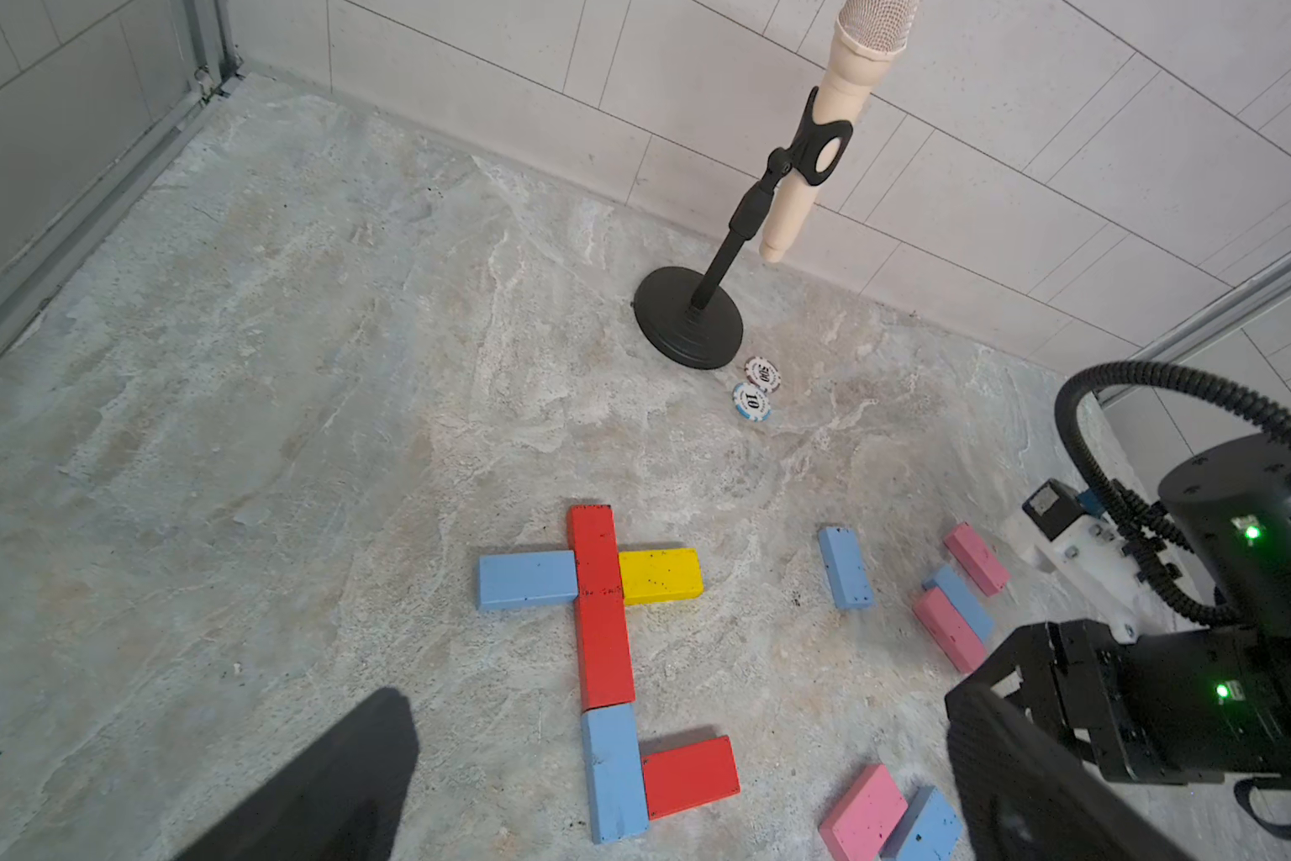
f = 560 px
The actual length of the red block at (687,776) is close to 57 millimeters.
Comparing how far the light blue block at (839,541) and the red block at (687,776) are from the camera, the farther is the light blue block.
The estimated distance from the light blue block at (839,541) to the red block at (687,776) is 209 millimeters.
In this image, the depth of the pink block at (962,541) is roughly 527 millimeters.
